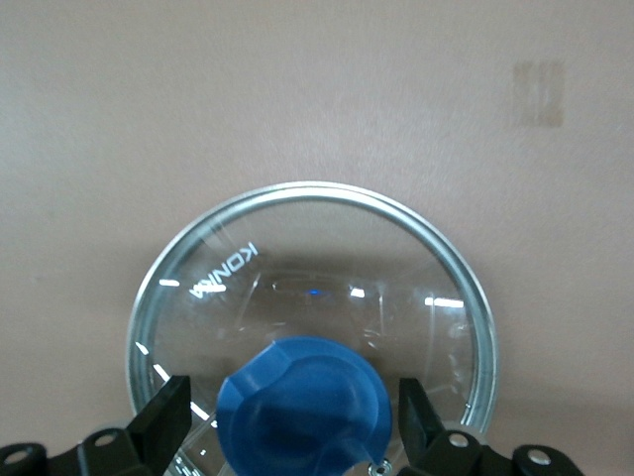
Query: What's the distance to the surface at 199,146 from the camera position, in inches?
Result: 7.1 in
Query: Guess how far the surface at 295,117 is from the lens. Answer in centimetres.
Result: 17.7 cm
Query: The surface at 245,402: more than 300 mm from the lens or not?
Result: nope
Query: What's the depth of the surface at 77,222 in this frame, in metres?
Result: 0.184 m
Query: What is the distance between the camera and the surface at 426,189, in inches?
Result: 7.0 in
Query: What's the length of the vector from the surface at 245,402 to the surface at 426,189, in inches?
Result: 4.7 in
